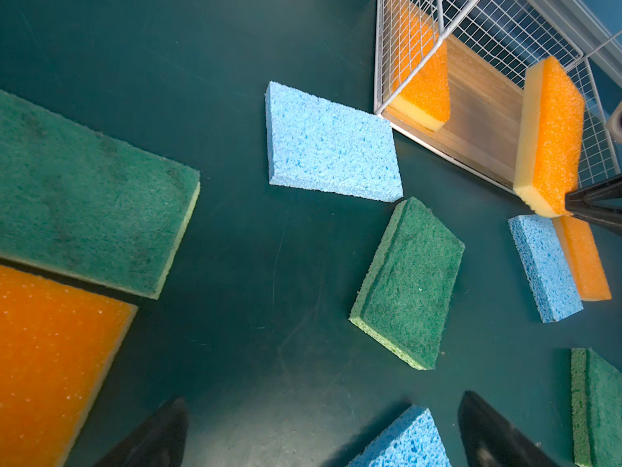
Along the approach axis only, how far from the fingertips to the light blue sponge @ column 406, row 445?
That'd be 1.5 inches.
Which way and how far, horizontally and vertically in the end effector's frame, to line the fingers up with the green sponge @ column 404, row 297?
The gripper should go 2.3 inches right and 1.5 inches down.
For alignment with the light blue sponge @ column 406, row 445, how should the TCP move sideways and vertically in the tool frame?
2.1 inches right and 4.1 inches down, roughly.
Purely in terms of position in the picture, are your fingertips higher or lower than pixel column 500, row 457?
The fingertips are higher in the picture.
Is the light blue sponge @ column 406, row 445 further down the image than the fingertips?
Yes.
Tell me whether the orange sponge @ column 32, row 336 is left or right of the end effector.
That's left.
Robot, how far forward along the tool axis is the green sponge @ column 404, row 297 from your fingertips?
3.8 inches along the approach axis.
